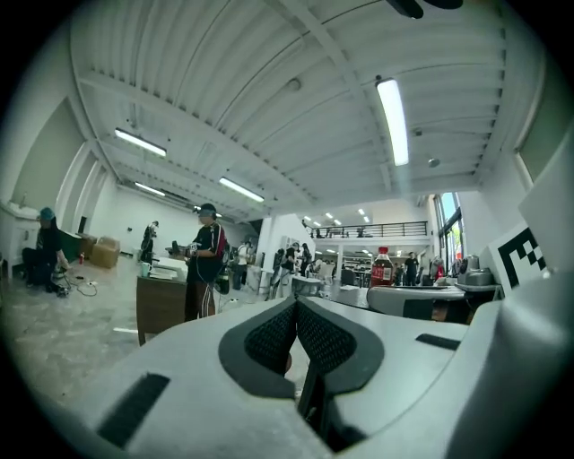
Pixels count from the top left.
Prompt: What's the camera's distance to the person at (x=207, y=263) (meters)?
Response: 1.37

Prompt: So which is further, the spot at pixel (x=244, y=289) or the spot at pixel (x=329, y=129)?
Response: spot at pixel (x=244, y=289)

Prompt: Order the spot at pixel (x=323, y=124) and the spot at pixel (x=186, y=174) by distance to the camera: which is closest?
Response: spot at pixel (x=323, y=124)

